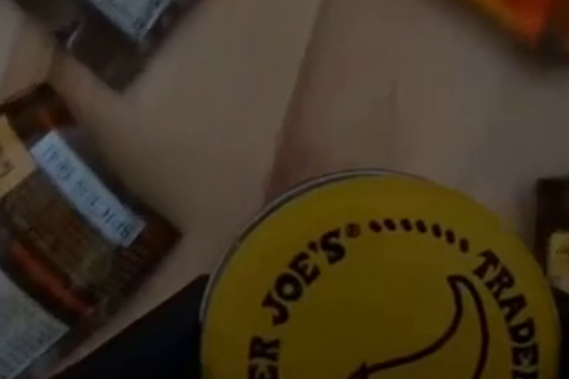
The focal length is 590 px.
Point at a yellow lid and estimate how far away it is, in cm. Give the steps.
Position in the image: (379, 347)
Opposite edges: (203, 347), (557, 347)
Size in pixels = 557 − 203 = 354 px
True size ≈ 4.6 cm
Distance from the camera = focal length × true size ÷ size in pixels = 590 × 4.6 ÷ 354 = 7.7 cm
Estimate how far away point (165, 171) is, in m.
0.192
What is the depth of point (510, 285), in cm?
7.8
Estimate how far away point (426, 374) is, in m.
0.078
